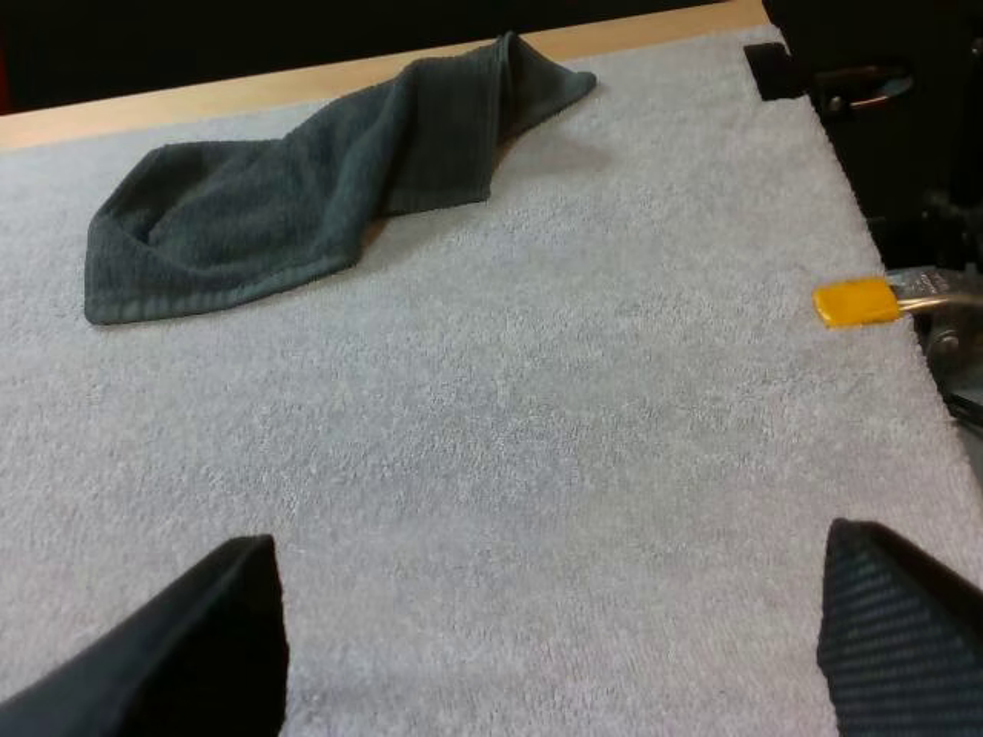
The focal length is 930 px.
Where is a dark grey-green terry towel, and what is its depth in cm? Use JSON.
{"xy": [220, 223], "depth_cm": 57.3}
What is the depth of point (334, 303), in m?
0.528
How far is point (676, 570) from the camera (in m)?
0.363
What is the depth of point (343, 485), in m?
0.429
